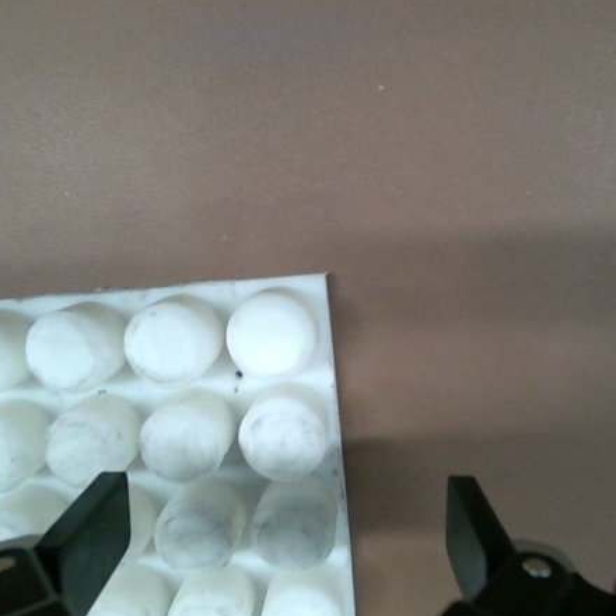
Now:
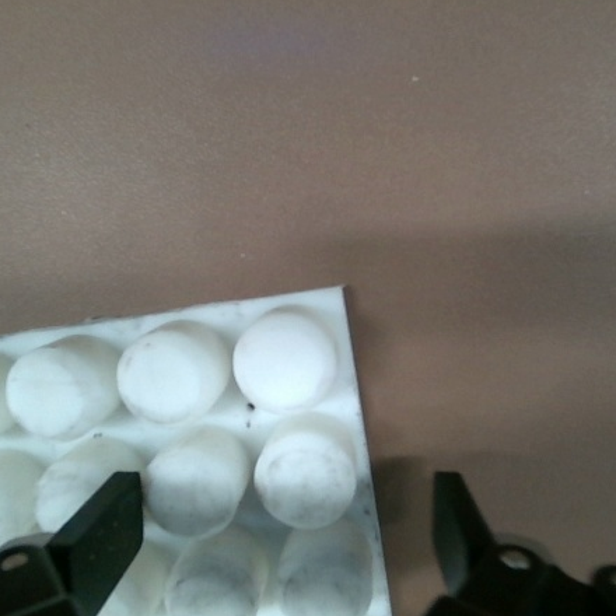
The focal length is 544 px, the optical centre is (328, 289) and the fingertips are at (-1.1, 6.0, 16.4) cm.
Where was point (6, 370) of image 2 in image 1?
[26, 328]
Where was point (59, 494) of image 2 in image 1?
[68, 439]
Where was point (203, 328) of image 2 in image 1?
[201, 302]
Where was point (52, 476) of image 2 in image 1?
[62, 423]
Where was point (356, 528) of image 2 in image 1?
[324, 484]
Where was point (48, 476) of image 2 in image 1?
[58, 423]
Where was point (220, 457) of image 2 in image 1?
[210, 415]
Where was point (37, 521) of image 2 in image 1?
[46, 462]
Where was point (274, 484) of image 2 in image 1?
[256, 441]
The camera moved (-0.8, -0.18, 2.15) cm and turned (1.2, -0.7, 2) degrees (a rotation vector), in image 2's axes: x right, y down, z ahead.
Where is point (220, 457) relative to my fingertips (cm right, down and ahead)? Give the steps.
Same point in image 1: (210, 415)
Lens distortion: small
Without the rotation = (210, 415) rotated by (-1.2, 0.7, -2) degrees = (221, 431)
Disparity in y = 431 − 457 = -26 px
Pixels from centre = 431 − 289 = 142 px
Depth = (focal length × move down − pixels from centre × move ahead) ÷ disparity = (544 × (-0.18) − 142 × 2.15) ÷ (-26) = (-97.92 − 305.3) ÷ (-26) = -403.22 ÷ (-26) = 15.5 cm
Right of the camera = (x − centre x) × depth ÷ focal length = (220 − 328) × 15.5 ÷ 544 = -3.1 cm
Down from the camera = (y − centre y) × depth ÷ focal length = (457 − 289) × 15.5 ÷ 544 = 4.8 cm
From the fingertips = (right, down, depth) − fingertips = (-3.1, 4.8, 15.5) − (-1.1, 6.0, 16.4) = (-2.0, -1.2, -0.9) cm
Would the fingertips close on that exact spot? maybe
